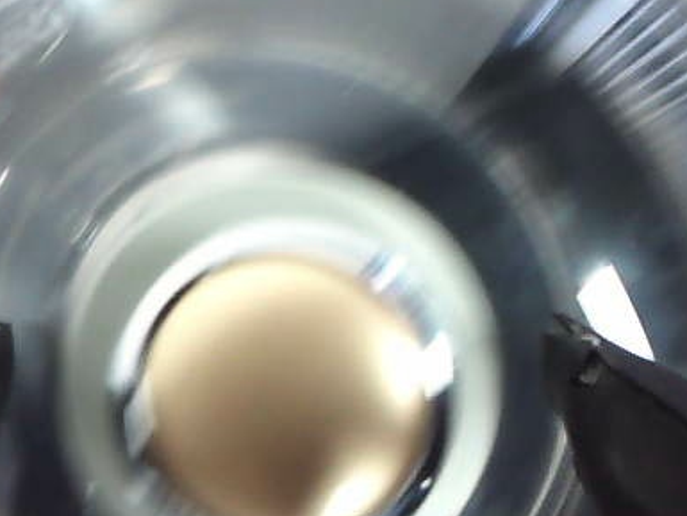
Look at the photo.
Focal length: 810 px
The approach-axis offset between the TCP and the lid near [234, 74] is 3 inches.
To bring the tool in line with the lid near [234, 74], nudge it left.
